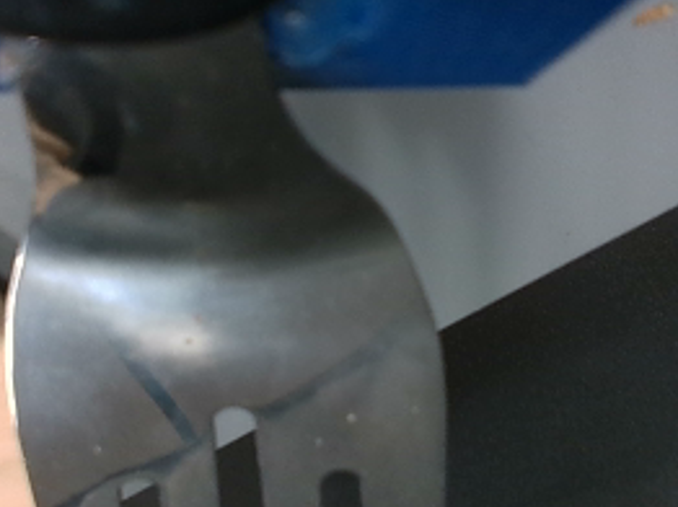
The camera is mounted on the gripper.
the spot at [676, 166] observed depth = 0.148 m
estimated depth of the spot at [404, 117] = 0.136 m
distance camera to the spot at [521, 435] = 0.323 m
